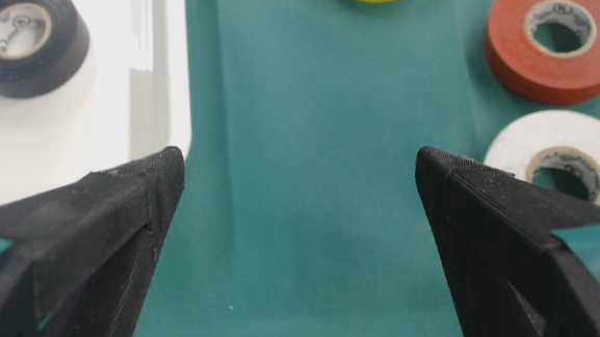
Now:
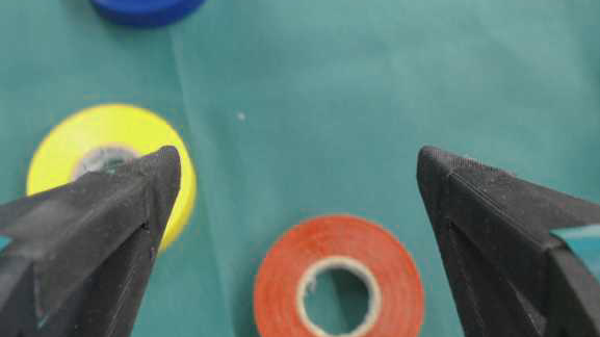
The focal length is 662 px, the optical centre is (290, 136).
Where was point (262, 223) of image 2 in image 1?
out of view
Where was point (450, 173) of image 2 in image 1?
on the gripper
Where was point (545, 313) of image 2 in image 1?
on the gripper
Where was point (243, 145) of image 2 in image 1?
out of view
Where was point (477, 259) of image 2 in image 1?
on the gripper
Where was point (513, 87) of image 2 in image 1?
out of view
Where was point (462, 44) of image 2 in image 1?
out of view
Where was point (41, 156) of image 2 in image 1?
out of view
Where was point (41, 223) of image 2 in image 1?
on the gripper
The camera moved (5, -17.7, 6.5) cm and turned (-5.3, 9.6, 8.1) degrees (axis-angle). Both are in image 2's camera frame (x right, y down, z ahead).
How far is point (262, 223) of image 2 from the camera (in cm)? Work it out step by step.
In image 1: out of view, so can't triangulate
Depth ~ 32.1 cm
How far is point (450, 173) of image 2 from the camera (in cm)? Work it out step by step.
In image 1: it moves with the camera, so can't triangulate
Depth ~ 13.9 cm
